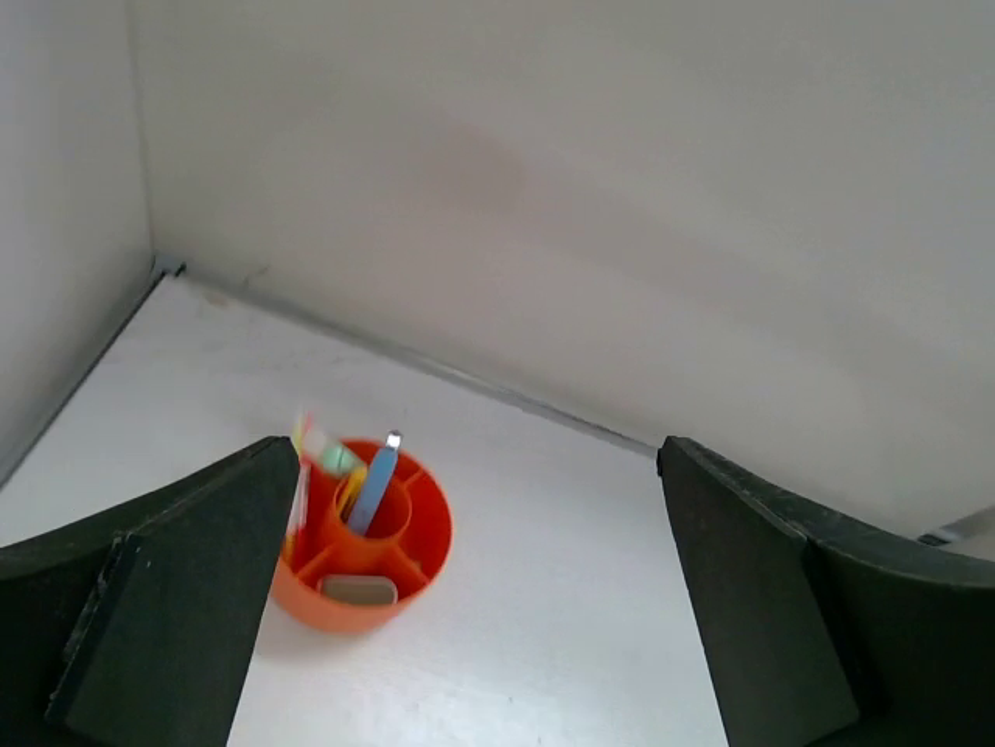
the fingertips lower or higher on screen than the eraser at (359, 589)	higher
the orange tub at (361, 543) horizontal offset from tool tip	left by 99 mm
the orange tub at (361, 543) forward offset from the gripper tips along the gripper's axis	112 mm
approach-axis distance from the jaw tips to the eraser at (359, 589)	96 mm
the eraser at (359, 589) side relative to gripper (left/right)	left
